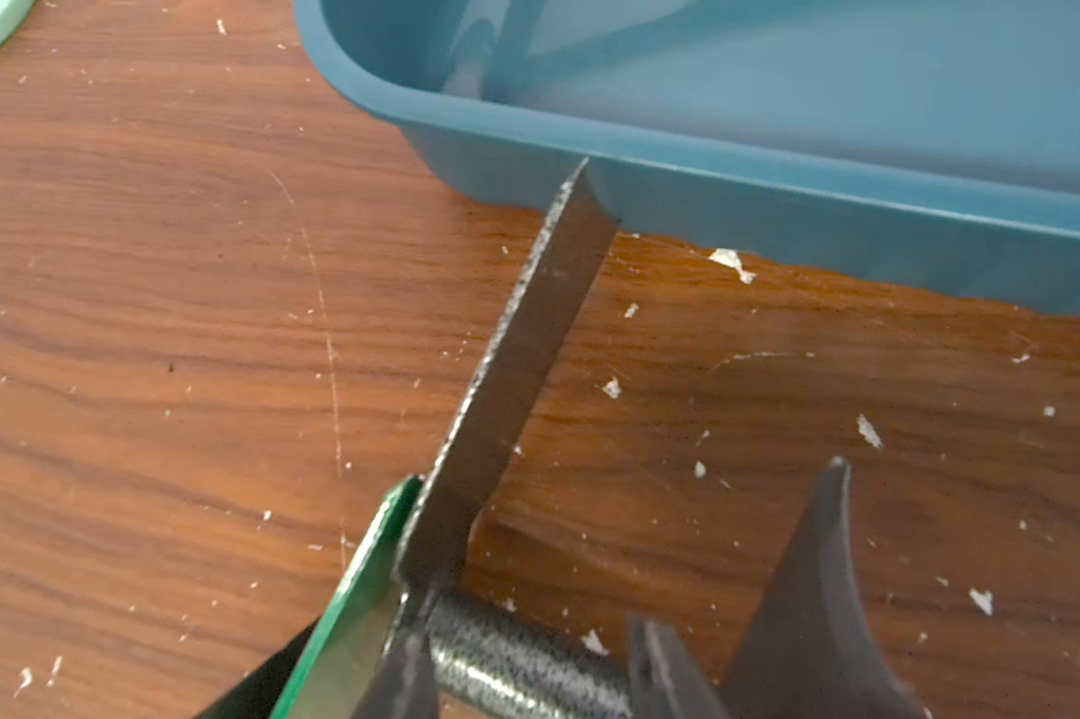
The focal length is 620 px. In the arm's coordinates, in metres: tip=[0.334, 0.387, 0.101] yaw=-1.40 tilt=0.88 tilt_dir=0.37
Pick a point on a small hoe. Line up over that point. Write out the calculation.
Small hoe: at (519, 677)
Spot straight below the gripper: (599, 642)
Gap right in the image ≈ -0.017 m
Gap up in the image ≈ -0.007 m
Image right, in the arm's axes = (cos(yaw), sin(yaw)) = (cos(-1.40), sin(-1.40)) = (0.170, -0.985)
Image up, in the arm's axes = (-sin(yaw), cos(yaw)) = (0.985, 0.170)
Move = gap right * image right + gap up * image up = -0.017 * (0.170, -0.985) + (-0.007) * (0.985, 0.170) = (-0.010, 0.016) m
New position = tip + move = (0.334, 0.387) + (-0.010, 0.016) = (0.324, 0.403) m
Distance to move = sqrt((-0.010)^2 + 0.016^2) = 0.019 m
Lined up before moving (within 0.02 m)? 0.019 < 0.02, so yes
